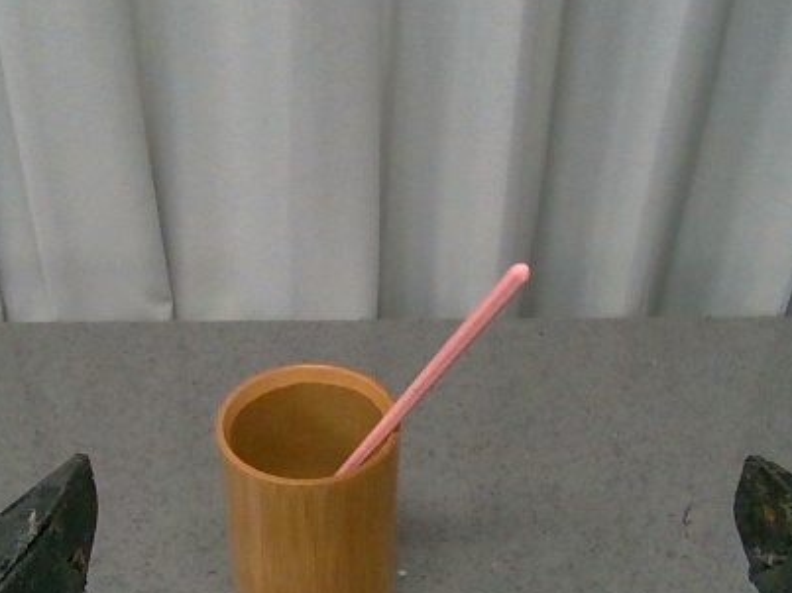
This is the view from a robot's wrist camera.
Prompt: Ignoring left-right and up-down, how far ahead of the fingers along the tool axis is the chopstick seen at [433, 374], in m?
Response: It's 0.182 metres.

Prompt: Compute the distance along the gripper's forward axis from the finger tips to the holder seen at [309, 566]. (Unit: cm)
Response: Close to 15.8 centimetres.

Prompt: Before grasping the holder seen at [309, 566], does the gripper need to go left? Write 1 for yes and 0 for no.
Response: 1

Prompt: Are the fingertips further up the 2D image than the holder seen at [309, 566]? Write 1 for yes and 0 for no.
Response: 1.

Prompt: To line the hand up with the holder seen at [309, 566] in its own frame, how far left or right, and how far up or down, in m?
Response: It's 0.019 metres left and 0.198 metres down.

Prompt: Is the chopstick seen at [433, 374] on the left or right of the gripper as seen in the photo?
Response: Right, I think.

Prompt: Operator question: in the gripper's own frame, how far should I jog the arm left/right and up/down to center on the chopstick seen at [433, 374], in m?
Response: Move 0.031 metres right and 0.113 metres down.

